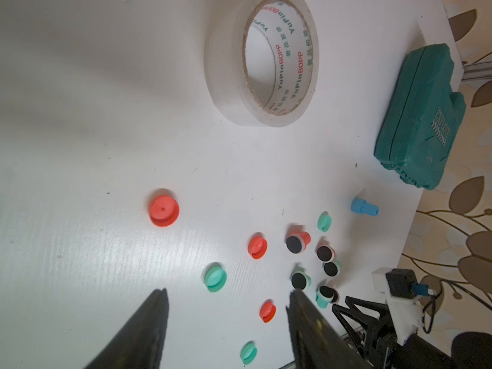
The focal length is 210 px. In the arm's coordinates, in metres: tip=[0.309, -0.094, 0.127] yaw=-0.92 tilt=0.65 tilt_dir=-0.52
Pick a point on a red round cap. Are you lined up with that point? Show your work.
Red round cap: pixel (164, 209)
Spot straight below the gripper: (158, 220)
Error right in the image ≈ 0.007 m
Error up in the image ≈ 0.007 m
Image right, in the arm's axes = (cos(yaw), sin(yaw)) = (cos(-0.92), sin(-0.92)) = (0.606, -0.796)
Image up, in the arm's axes = (-sin(yaw), cos(yaw)) = (0.796, 0.606)
Move = error right × image right + error up × image up = 0.007 × (0.606, -0.796) + 0.007 × (0.796, 0.606) = (0.010, -0.001) m
Target = tip + move = (0.309, -0.094) + (0.010, -0.001) = (0.319, -0.095) m
Length of the move = √(0.010² + (-0.001)²) = 0.010 m
Lined up (within 0.02 m)? 0.010 < 0.02, so yes
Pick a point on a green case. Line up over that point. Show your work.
Green case: pixel (427, 109)
Spot straight below the gripper: (158, 220)
Error right in the image ≈ 0.428 m
Error up in the image ≈ 0.104 m
Image right, in the arm's axes = (cos(yaw), sin(yaw)) = (cos(-0.92), sin(-0.92)) = (0.606, -0.796)
Image up, in the arm's axes = (-sin(yaw), cos(yaw)) = (0.796, 0.606)
Move = error right × image right + error up × image up = 0.428 × (0.606, -0.796) + 0.104 × (0.796, 0.606) = (0.342, -0.278) m
Target = tip + move = (0.309, -0.094) + (0.342, -0.278) = (0.651, -0.372) m
Length of the move = √(0.342² + (-0.278)²) = 0.441 m
Lined up before the move (within 0.02 m)? 0.441 ≥ 0.02, so no
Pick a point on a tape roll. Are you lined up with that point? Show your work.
Tape roll: pixel (289, 82)
Spot straight below the gripper: (158, 220)
Error right in the image ≈ 0.133 m
Error up in the image ≈ 0.116 m
Image right, in the arm's axes = (cos(yaw), sin(yaw)) = (cos(-0.92), sin(-0.92)) = (0.606, -0.796)
Image up, in the arm's axes = (-sin(yaw), cos(yaw)) = (0.796, 0.606)
Move = error right × image right + error up × image up = 0.133 × (0.606, -0.796) + 0.116 × (0.796, 0.606) = (0.173, -0.036) m
Target = tip + move = (0.309, -0.094) + (0.173, -0.036) = (0.482, -0.130) m
Length of the move = √(0.173² + (-0.036)²) = 0.177 m
Lined up (within 0.02 m)? 0.177 ≥ 0.02, so no
